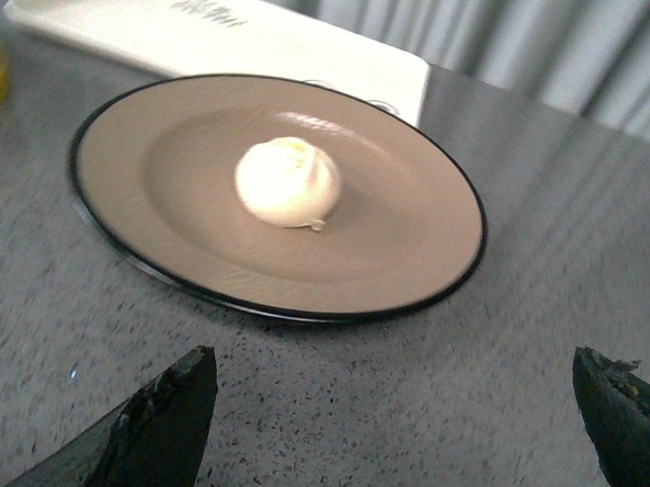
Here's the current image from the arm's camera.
Give the depth of the bun at [287, 182] relative to the camera. (Unit: centimeters) 22.4
how far the plate at [164, 159] from gripper fingers
(Unit: centimeters) 19.6
how much do we shift the wrist sideways to center the fingers on the bun at [287, 182]
(Unit: centimeters) Count left as positive. +4.0
